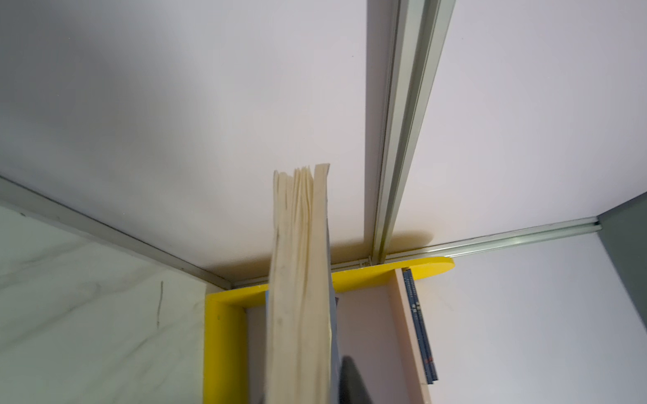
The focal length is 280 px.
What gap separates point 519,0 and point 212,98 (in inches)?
9.35

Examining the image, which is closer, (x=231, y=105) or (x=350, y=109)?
(x=231, y=105)

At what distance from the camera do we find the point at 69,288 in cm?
30.2

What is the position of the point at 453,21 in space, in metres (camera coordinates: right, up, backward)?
(0.093, 0.120, -0.207)

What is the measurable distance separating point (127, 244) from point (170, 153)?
0.689ft

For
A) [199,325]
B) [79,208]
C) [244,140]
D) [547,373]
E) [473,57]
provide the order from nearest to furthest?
1. [473,57]
2. [244,140]
3. [79,208]
4. [199,325]
5. [547,373]

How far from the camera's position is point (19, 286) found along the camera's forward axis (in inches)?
10.07

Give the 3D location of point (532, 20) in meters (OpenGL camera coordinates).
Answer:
(0.156, 0.126, -0.216)

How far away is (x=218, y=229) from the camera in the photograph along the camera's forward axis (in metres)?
0.46

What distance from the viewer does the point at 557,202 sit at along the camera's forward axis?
1.900 feet

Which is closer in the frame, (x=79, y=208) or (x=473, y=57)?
(x=473, y=57)

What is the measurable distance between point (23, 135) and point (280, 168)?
0.23 meters

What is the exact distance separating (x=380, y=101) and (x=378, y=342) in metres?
0.59

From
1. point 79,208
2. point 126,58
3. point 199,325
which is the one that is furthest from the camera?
point 199,325

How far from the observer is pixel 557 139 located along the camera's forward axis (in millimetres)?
369

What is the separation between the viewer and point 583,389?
1.999 ft

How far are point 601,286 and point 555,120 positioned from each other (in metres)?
0.60

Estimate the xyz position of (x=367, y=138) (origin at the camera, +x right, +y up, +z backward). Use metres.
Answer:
(0.048, 0.065, -0.312)

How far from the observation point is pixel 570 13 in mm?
216

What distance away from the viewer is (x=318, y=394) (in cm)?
6.0

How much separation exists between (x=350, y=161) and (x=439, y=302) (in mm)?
528

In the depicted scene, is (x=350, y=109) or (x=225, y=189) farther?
(x=225, y=189)

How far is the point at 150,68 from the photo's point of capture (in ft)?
0.68
